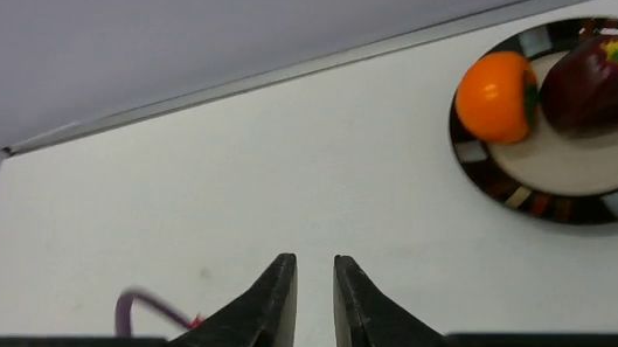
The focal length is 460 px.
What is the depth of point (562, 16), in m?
0.49
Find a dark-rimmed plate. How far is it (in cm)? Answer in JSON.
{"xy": [493, 178], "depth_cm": 42.2}
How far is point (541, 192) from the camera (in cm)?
40.2
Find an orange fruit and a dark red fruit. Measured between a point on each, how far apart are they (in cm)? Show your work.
Orange fruit: pixel (498, 96), depth ≈ 38.8 cm
Dark red fruit: pixel (594, 84), depth ≈ 35.5 cm
Offset across the image ≈ 6.2 cm
Depth offset = 38.8 - 35.5 = 3.3 cm
Straight-line distance = sqrt(offset across the image^2 + depth offset^2) = sqrt(6.2^2 + 3.3^2) = 7.0 cm
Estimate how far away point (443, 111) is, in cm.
49.6
